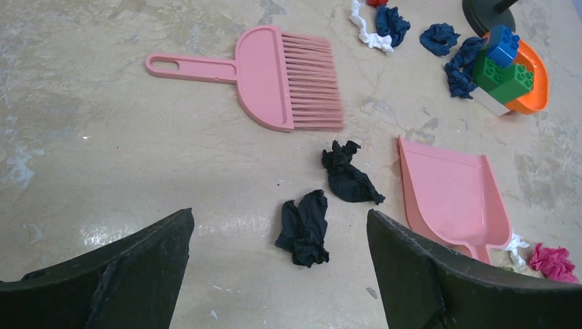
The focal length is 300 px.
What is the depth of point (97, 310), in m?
0.074
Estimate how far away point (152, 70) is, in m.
0.257
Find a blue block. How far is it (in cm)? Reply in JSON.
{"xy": [504, 40], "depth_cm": 39.8}
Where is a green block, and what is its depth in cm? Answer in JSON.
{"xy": [516, 86], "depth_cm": 38.7}
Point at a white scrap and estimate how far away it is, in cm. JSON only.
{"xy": [377, 41], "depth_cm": 37.3}
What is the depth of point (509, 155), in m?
0.424
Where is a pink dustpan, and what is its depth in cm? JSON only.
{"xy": [455, 208], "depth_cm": 35.3}
